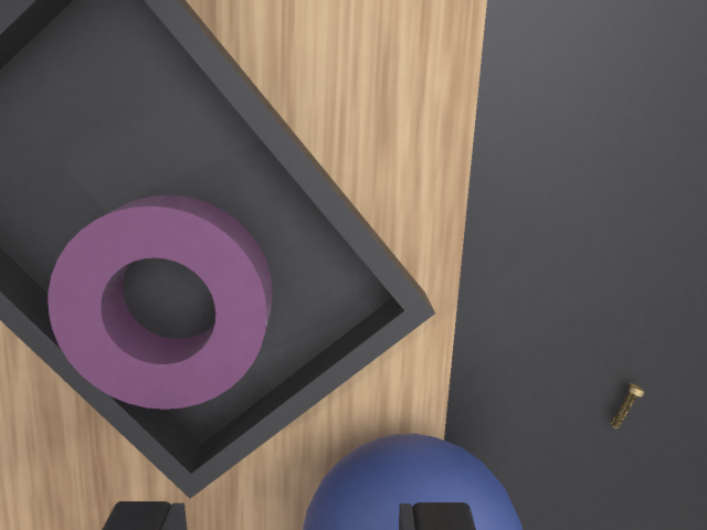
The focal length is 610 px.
> Need the farther of the tray at x=175, y=134 and the bolt at x=626, y=403 from the camera.
bolt
> Need the farther of the spot at x=166, y=65 and the spot at x=538, y=286 from the camera.
spot at x=538, y=286
> How far off is the spot at x=548, y=488 from whoever took this picture in mm? Digits only.
218
> which is nearer, the spot at x=106, y=499 or the spot at x=53, y=18
spot at x=53, y=18
> Quick check: how far is the spot at x=548, y=488 from the spot at x=204, y=373 in mm? Digits only.
131
> Estimate how far from the lens the spot at x=204, y=373 is. Report lengths in mm. Digits only.
176
